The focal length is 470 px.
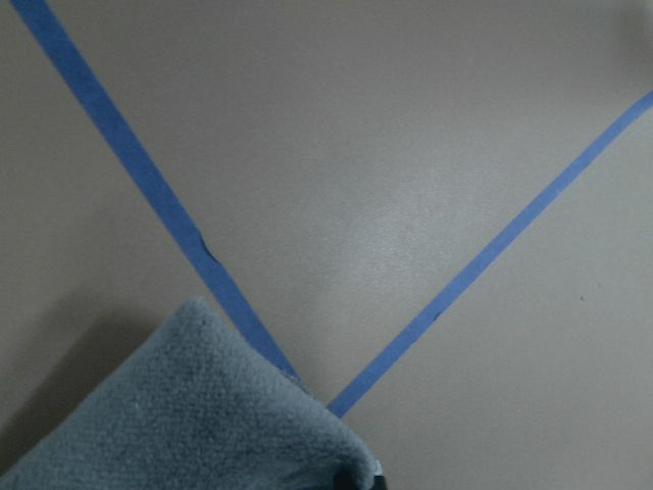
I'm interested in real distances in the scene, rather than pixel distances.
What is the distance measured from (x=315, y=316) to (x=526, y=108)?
0.599 feet

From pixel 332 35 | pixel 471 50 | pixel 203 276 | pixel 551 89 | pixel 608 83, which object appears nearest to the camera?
pixel 203 276

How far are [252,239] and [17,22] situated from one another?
114 mm

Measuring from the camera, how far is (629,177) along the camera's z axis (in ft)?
1.095

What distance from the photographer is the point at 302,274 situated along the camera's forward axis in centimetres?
21.5

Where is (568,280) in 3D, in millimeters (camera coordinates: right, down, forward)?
(155, 21, 303)

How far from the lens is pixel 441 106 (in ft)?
0.831

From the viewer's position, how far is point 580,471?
310mm

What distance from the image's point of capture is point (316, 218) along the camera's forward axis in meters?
0.218

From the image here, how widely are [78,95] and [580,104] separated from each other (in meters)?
0.292

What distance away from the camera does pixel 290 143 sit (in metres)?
0.212

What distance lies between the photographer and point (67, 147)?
171mm

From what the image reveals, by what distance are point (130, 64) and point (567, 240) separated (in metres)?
0.268

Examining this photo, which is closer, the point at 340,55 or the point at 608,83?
the point at 340,55

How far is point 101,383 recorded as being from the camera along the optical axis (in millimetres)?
176

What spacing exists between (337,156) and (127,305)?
0.112m

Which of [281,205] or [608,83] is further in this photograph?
[608,83]

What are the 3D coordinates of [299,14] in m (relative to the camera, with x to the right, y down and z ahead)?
(-0.012, -0.105, 0.214)

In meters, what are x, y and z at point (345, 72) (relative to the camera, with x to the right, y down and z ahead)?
(0.009, -0.083, 0.225)

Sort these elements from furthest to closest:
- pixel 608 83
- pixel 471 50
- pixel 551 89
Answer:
1. pixel 608 83
2. pixel 551 89
3. pixel 471 50

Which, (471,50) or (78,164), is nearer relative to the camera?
(78,164)

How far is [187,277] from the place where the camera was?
19.1 cm

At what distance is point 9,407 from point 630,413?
14.76 inches
